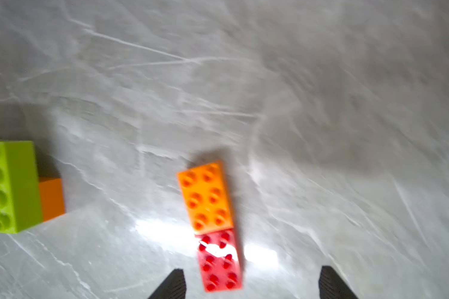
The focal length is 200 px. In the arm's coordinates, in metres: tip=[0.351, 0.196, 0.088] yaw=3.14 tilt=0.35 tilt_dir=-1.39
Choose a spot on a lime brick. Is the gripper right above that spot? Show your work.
Lime brick: at (9, 201)
Spot straight below the gripper: (255, 216)
Offset right in the image: about -0.177 m
Offset up in the image: about 0.019 m
Image right, in the arm's axes = (cos(yaw), sin(yaw)) = (cos(3.14), sin(3.14)) = (-1.000, 0.002)
Image up, in the arm's axes = (-sin(yaw), cos(yaw)) = (-0.002, -1.000)
Move = offset right * image right + offset up * image up = -0.177 * (-1.000, 0.002) + 0.019 * (-0.002, -1.000) = (0.177, -0.019) m
Target = tip + move = (0.351, 0.196) + (0.177, -0.019) = (0.528, 0.177) m
Distance to move = sqrt(0.177^2 + (-0.019)^2) = 0.178 m
Lined up (within 0.02 m)? 0.178 >= 0.02, so no
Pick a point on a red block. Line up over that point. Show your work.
Red block: at (219, 267)
Spot straight below the gripper: (255, 216)
Offset right in the image: about -0.027 m
Offset up in the image: about -0.033 m
Image right, in the arm's axes = (cos(yaw), sin(yaw)) = (cos(3.14), sin(3.14)) = (-1.000, 0.002)
Image up, in the arm's axes = (-sin(yaw), cos(yaw)) = (-0.002, -1.000)
Move = offset right * image right + offset up * image up = -0.027 * (-1.000, 0.002) + (-0.033) * (-0.002, -1.000) = (0.027, 0.033) m
Target = tip + move = (0.351, 0.196) + (0.027, 0.033) = (0.378, 0.229) m
Distance to move = sqrt(0.027^2 + 0.033^2) = 0.043 m
Lined up already (within 0.02 m)? 0.043 >= 0.02, so no
